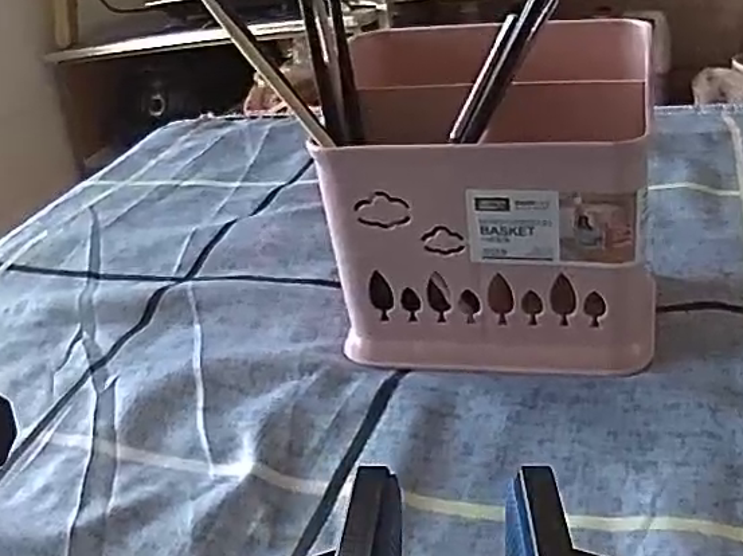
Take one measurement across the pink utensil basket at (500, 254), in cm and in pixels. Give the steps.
Physical size: about 13.8 cm
Edges: (324, 202), (642, 196)
Apparent size = sqrt((642 - 324)^2 + (202 - 196)^2) = 318 px
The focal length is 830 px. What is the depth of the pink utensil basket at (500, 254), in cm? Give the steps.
Depth = focal length * physical size / apparent size = 830 * 13.8 / 318 = 36.0 cm
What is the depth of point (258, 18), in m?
1.430
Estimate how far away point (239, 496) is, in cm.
31.4
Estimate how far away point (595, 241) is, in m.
0.342
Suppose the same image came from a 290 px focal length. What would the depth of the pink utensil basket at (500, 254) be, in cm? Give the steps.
Depth = focal length * physical size / apparent size = 290 * 13.8 / 318 = 12.6 cm
